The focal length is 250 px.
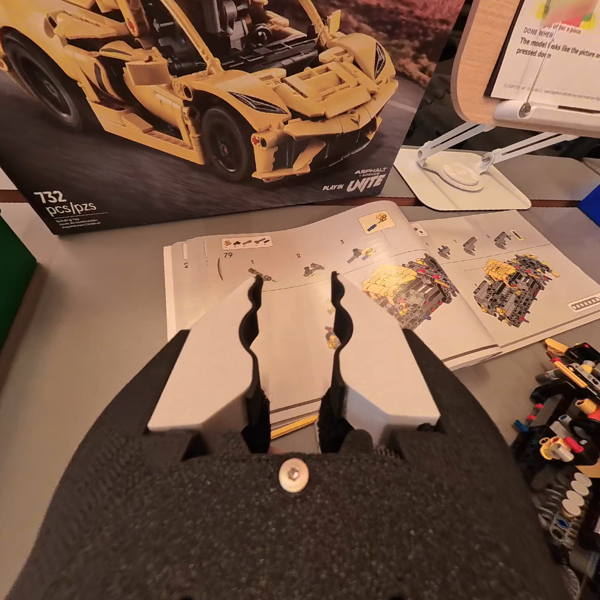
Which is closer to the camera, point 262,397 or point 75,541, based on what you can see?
point 75,541

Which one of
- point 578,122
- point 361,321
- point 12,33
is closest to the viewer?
point 361,321

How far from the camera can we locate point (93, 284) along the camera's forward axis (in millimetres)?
220

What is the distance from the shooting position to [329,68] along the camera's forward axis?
216 mm

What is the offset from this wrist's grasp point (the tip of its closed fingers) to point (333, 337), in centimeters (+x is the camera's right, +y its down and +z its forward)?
(3.0, 4.8, 7.5)

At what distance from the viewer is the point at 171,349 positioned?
84mm

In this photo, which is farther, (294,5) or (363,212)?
(363,212)

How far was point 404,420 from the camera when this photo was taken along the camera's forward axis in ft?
0.21

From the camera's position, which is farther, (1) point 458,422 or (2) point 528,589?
(1) point 458,422

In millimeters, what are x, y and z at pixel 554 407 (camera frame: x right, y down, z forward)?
(222, 94, 220)

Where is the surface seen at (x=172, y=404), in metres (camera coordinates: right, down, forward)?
(-0.034, 0.028, 0.067)

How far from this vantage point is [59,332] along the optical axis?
19.4 centimetres

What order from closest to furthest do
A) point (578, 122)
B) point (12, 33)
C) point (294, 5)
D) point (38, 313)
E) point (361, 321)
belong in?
point (361, 321)
point (12, 33)
point (294, 5)
point (38, 313)
point (578, 122)

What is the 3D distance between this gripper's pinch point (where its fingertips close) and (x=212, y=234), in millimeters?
163

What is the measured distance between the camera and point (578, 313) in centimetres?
30.3

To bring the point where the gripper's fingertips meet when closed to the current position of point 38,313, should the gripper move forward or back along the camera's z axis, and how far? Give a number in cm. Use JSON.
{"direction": "forward", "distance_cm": 4.6}

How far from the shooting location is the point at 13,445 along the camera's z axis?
0.15 meters

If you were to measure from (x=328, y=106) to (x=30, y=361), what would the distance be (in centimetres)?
32.3

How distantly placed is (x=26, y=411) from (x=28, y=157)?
0.589 ft

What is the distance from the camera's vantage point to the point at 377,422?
0.07 meters

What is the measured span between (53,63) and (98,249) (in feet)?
0.44

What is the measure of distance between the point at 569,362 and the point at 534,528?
32.4 centimetres

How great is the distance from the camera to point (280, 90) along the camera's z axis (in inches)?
8.44

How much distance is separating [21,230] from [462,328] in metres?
0.41

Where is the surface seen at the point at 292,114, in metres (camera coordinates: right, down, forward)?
(-0.007, -0.172, 0.233)

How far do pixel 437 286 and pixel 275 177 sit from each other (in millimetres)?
202

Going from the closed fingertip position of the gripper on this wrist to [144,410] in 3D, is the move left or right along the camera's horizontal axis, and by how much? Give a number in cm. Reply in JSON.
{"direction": "left", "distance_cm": 4.0}
